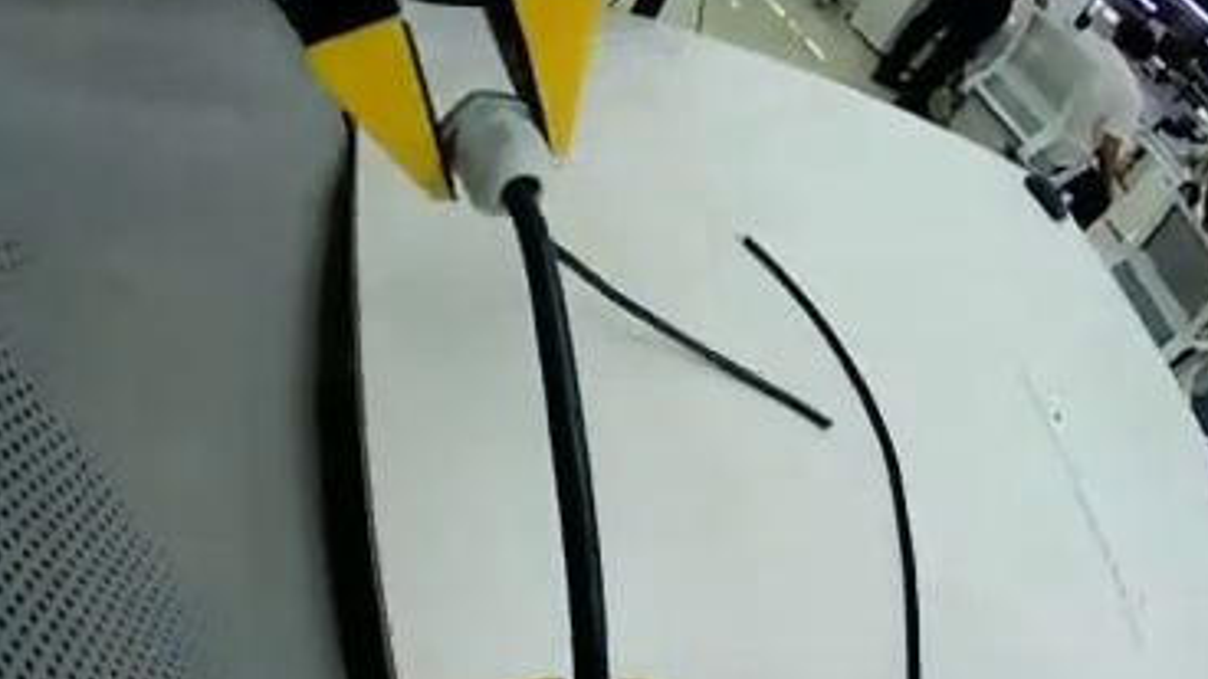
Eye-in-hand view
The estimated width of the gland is 0.020 metres.
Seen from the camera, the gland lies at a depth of 0.141 metres.
